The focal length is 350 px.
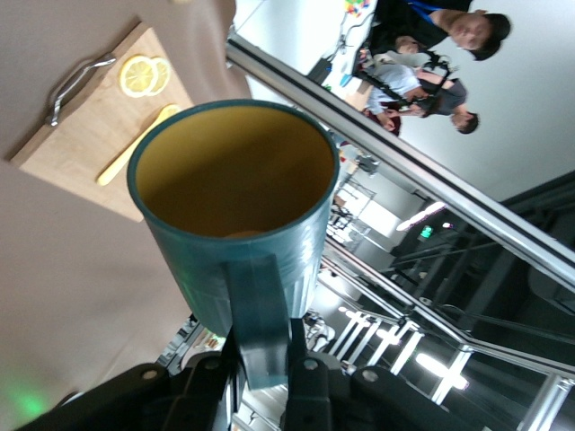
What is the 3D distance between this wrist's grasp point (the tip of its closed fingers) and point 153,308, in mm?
1135

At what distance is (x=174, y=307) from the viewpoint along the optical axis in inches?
55.04

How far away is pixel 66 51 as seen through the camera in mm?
389

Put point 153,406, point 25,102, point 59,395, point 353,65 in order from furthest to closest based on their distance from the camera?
point 353,65, point 59,395, point 25,102, point 153,406

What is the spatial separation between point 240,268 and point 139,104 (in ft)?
1.60

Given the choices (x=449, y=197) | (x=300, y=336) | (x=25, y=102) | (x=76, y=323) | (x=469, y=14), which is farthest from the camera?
(x=469, y=14)

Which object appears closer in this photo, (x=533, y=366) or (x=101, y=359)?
(x=101, y=359)

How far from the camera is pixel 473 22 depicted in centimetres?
163.6

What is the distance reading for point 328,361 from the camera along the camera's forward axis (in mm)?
129

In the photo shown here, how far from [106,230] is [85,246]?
47mm

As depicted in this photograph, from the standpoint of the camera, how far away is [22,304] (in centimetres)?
58.6

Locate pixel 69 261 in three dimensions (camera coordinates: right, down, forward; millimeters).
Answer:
(-400, 77, 626)

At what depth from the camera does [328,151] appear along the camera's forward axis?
5.77 inches

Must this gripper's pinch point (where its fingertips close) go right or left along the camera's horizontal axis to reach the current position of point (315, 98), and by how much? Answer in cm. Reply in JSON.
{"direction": "right", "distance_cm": 5.4}

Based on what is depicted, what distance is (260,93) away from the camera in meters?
0.89

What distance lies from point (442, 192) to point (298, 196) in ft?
1.45

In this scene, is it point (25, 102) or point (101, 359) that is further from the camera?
point (101, 359)

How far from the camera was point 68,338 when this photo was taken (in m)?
0.79

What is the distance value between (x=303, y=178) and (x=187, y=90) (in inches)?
20.12

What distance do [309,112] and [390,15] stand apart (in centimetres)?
153.9

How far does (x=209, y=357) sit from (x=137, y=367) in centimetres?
2.3

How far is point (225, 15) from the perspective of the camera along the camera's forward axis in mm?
565

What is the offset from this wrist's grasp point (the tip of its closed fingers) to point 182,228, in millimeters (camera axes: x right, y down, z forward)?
(-43, -58, 7)

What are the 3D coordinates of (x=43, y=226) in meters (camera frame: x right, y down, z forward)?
(-0.371, 0.011, 0.519)

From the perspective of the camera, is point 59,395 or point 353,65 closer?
point 59,395

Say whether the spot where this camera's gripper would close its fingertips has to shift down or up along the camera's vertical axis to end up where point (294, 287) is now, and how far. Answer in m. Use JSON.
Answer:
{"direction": "up", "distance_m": 0.034}

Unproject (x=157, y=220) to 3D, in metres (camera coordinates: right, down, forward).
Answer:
(-0.044, 0.000, 0.114)
